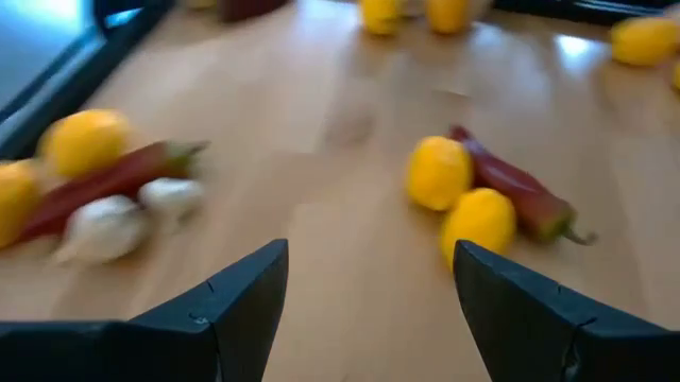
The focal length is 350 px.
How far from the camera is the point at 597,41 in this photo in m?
0.433

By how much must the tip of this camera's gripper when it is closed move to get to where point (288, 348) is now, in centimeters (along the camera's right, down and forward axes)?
(-4.7, 8.6, 12.4)

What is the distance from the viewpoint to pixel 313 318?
0.245m

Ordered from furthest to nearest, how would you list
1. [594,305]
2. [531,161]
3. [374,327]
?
[531,161] > [374,327] > [594,305]

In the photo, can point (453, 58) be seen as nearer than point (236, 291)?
No

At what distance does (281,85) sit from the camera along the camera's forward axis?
0.370 meters

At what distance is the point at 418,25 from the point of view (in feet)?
1.436

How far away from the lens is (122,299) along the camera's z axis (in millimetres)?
246

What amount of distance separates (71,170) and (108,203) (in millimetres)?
55

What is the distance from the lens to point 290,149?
32.4 cm

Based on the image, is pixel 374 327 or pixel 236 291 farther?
pixel 374 327

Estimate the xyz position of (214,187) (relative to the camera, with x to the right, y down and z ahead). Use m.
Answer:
(-0.112, -0.006, 0.299)

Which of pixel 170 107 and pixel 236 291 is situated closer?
pixel 236 291

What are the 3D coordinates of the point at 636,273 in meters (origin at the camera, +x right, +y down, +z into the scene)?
(0.234, 0.063, 0.271)

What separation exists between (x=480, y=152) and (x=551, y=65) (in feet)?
0.673

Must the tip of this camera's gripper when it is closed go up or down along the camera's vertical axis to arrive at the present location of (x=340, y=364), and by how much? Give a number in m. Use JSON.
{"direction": "down", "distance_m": 0.095}

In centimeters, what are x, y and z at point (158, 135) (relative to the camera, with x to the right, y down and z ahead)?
(-17.6, -5.7, 32.8)

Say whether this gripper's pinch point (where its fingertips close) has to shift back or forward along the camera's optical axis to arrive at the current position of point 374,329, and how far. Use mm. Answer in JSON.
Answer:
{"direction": "forward", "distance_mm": 133}

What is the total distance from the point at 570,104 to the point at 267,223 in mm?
343

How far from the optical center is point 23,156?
0.976 feet

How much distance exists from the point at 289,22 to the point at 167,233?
0.991ft

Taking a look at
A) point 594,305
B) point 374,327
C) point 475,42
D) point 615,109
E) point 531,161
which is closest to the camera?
point 594,305

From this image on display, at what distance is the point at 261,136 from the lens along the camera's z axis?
1.086 ft

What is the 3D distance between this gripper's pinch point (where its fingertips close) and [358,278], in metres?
0.158

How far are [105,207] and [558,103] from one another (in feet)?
1.433

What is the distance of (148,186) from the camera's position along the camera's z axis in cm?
26.3

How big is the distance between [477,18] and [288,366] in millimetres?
450
